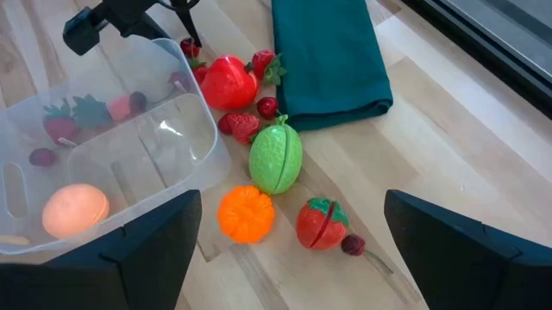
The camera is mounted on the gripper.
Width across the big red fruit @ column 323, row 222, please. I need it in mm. 43 mm
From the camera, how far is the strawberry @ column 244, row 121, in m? 0.286 m
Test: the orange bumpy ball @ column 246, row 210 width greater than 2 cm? Yes
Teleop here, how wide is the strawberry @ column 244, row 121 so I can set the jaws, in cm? 2.9 cm
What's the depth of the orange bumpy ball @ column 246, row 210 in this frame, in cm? 24.7 cm
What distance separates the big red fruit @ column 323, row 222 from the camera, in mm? 231 mm
